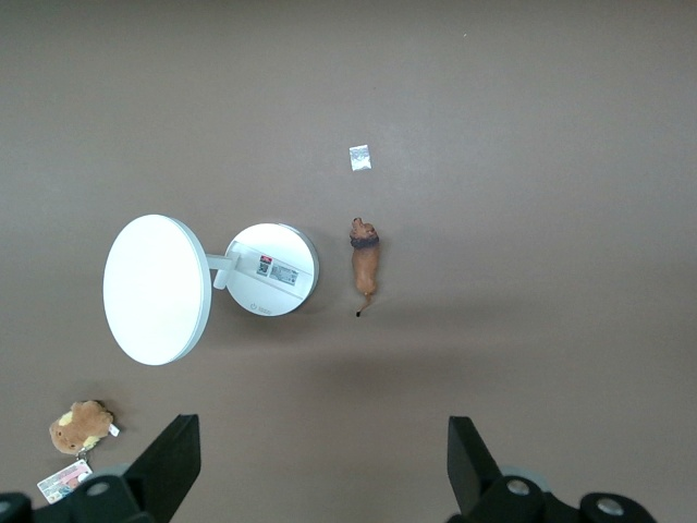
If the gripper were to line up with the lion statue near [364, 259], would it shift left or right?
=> Right!
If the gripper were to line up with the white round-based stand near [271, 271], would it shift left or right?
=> Left!
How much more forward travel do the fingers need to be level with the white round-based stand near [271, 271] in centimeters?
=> Approximately 37.3 centimetres.
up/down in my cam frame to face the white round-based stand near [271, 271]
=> Shift up, then it points at the white round-based stand near [271, 271].
